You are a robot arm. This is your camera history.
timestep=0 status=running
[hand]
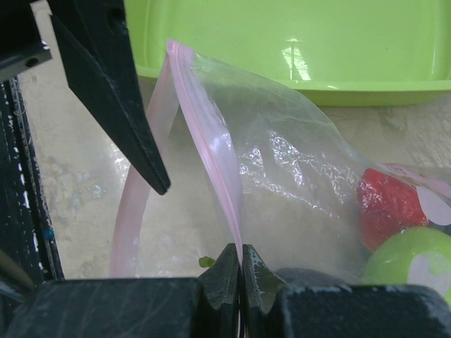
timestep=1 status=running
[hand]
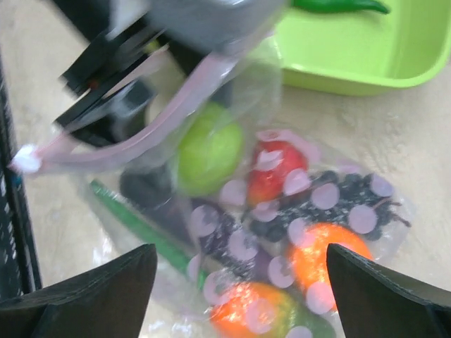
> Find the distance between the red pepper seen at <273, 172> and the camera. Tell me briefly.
That's 25.1 centimeters.
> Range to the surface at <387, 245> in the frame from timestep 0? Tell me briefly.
About 19.0 centimeters from the camera.
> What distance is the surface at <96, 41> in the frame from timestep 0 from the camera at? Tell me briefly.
Approximately 11.1 centimeters.
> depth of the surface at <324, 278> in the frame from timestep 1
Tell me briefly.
About 25.2 centimeters.
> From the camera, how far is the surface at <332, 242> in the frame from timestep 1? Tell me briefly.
Somewhere near 26.2 centimeters.
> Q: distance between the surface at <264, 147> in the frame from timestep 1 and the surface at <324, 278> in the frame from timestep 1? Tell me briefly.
They're about 12.2 centimeters apart.
